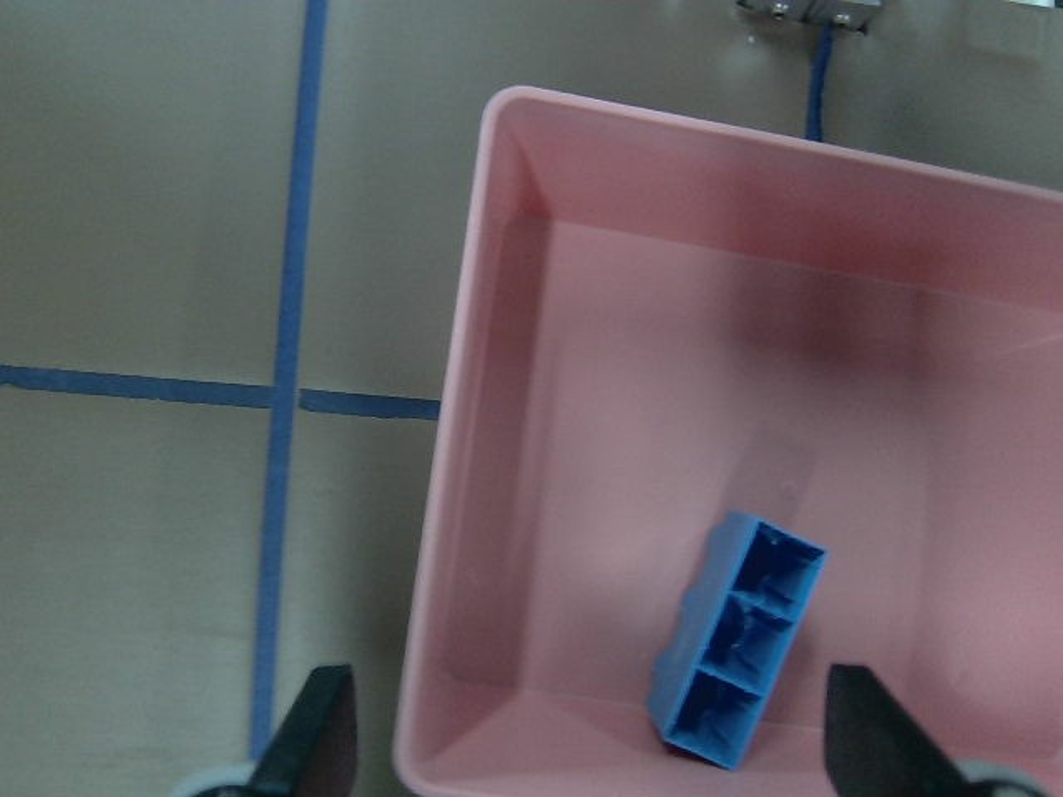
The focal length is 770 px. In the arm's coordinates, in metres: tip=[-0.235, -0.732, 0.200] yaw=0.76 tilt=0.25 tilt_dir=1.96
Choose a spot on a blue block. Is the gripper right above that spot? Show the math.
Blue block: at (743, 606)
Going straight down, the gripper lands at: (529, 576)
Offset right in the picture ≈ 0.085 m
Offset up in the picture ≈ -0.011 m
Picture right, in the arm's axes = (cos(yaw), sin(yaw)) = (cos(0.76), sin(0.76)) = (0.725, 0.689)
Picture up, in the arm's axes = (-sin(yaw), cos(yaw)) = (-0.689, 0.725)
Move = offset right × picture right + offset up × picture up = 0.085 × (0.725, 0.689) + (-0.011) × (-0.689, 0.725) = (0.069, 0.051) m
Goal = tip + move = (-0.235, -0.732) + (0.069, 0.051) = (-0.166, -0.681) m
Distance to move = √(0.069² + 0.051²) = 0.086 m
Lined up (within 0.02 m)? 0.086 ≥ 0.02, so no
